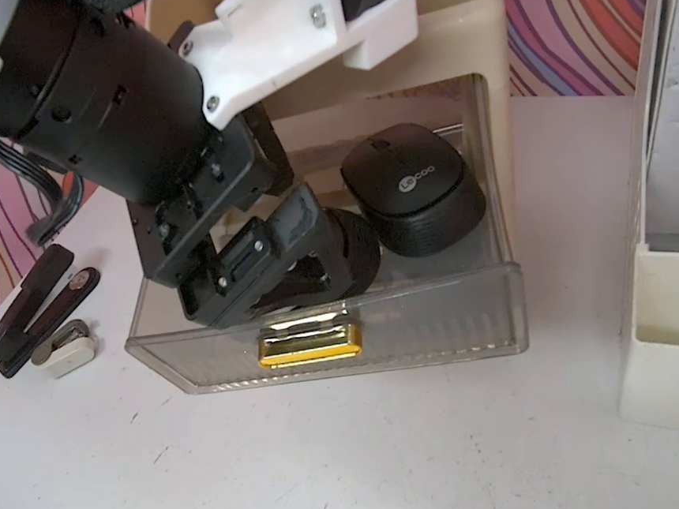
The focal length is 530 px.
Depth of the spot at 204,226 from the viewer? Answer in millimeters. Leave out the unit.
211
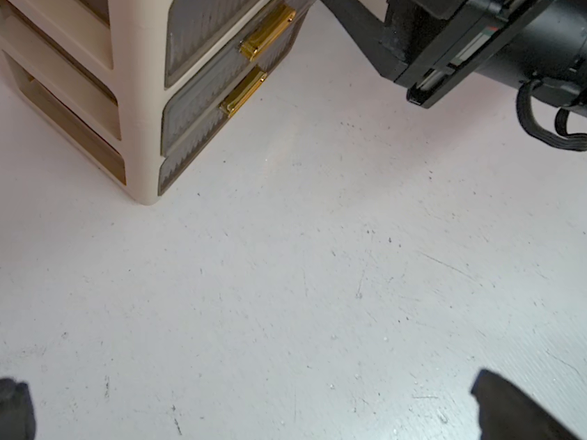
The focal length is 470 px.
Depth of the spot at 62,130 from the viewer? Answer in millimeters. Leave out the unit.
352
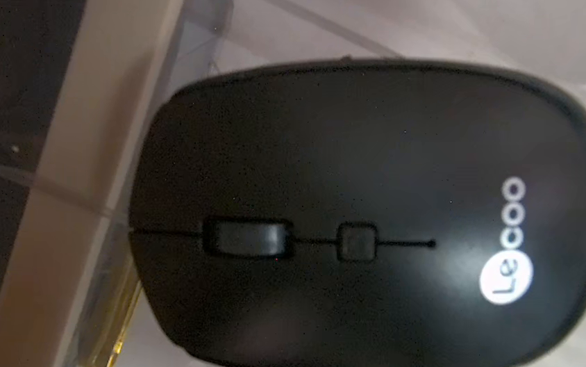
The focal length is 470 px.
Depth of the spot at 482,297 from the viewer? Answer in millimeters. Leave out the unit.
89
